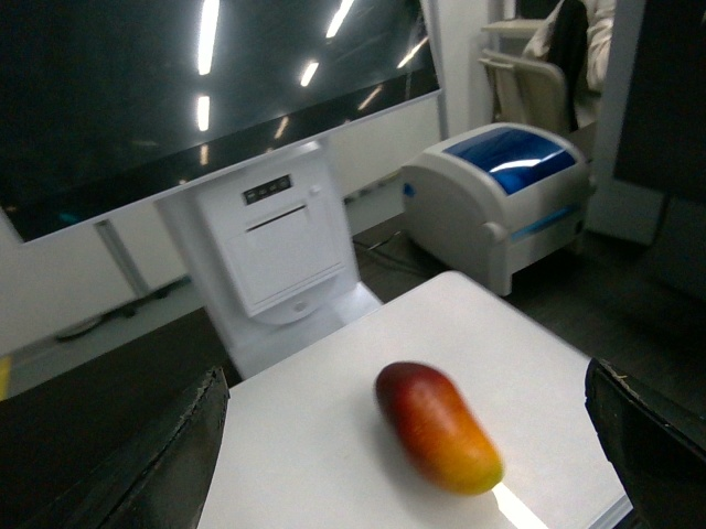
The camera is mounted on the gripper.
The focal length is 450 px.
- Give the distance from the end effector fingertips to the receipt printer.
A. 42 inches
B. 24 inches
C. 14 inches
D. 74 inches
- C
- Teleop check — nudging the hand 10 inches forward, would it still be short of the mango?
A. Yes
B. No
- B
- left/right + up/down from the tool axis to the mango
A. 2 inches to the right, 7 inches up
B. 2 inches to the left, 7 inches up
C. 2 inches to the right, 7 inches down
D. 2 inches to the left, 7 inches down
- C
